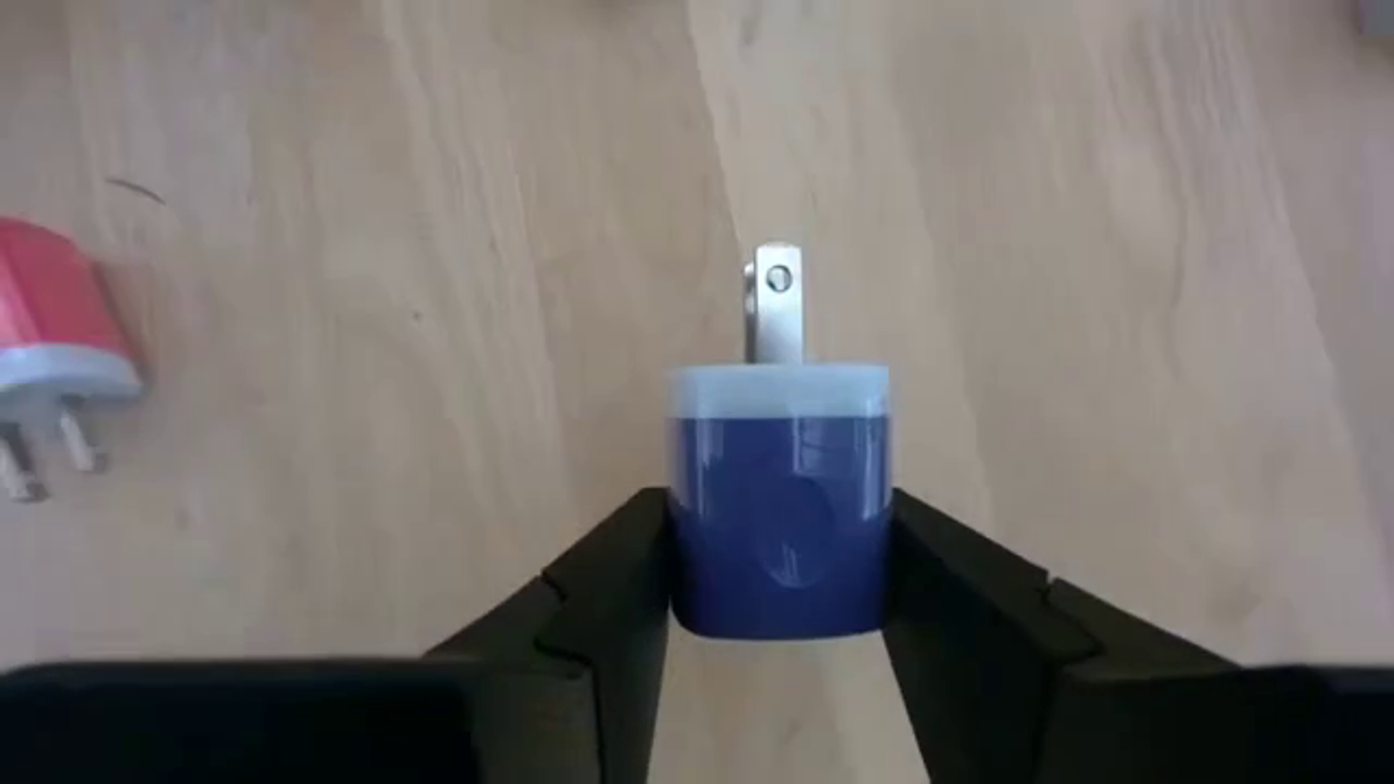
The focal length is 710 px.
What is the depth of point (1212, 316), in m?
0.175
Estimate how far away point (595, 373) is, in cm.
16.2
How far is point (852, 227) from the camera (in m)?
0.170
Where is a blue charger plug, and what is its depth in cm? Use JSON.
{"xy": [778, 491], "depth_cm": 8.8}
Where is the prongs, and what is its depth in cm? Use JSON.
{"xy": [776, 305], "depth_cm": 10.7}
